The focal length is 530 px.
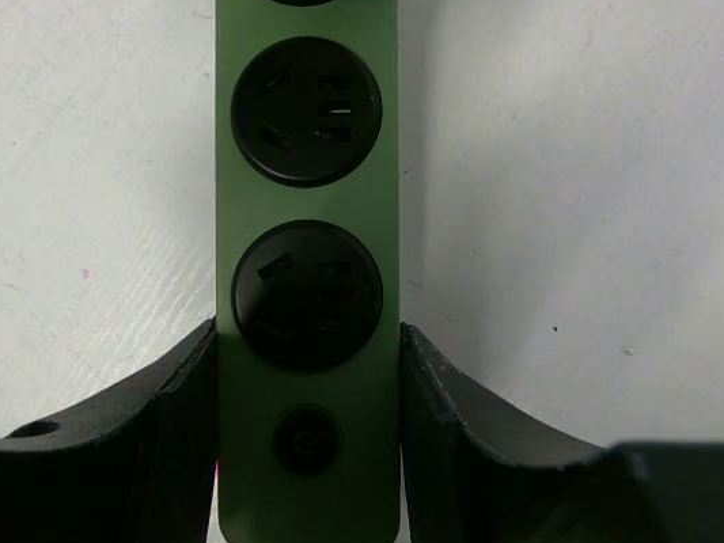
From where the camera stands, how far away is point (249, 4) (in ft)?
0.424

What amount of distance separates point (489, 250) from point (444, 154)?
0.101 ft

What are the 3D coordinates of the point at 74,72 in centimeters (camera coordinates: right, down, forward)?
(-9.2, -6.3, 16.4)

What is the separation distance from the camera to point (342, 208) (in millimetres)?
129

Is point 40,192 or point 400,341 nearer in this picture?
point 400,341

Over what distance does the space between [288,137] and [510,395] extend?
95 mm

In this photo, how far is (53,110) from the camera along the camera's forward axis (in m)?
0.165

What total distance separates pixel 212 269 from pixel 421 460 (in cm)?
9.2

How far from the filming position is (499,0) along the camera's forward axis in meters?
0.154

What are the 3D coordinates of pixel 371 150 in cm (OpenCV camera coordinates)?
(0.2, -2.9, 12.8)

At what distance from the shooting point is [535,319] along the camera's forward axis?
15.4cm

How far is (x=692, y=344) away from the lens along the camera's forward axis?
5.94 inches

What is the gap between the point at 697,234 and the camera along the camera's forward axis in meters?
0.151

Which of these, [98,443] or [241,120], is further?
[241,120]

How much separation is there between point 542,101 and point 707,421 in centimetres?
10.1

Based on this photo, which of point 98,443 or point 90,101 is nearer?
point 98,443

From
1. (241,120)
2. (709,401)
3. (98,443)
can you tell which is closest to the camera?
(98,443)

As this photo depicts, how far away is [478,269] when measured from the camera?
0.155m

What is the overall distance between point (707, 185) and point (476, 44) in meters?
0.075

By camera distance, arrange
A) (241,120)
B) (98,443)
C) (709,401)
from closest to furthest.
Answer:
(98,443), (241,120), (709,401)

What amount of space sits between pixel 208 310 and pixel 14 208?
7.3 centimetres

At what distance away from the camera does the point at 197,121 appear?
16.1 centimetres

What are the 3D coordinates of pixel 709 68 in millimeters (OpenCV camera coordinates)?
(96, -56, 150)
